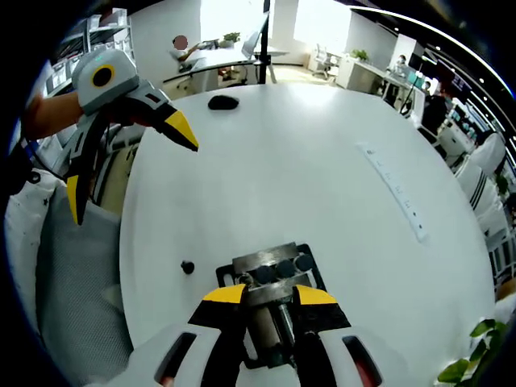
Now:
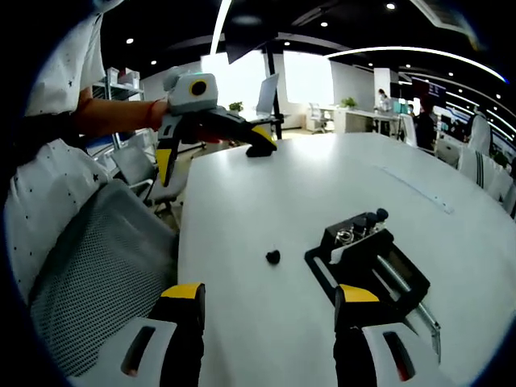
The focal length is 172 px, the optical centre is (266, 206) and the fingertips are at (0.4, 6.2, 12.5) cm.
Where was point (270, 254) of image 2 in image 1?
[185, 264]
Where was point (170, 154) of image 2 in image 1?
[77, 182]
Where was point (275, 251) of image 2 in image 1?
[189, 262]
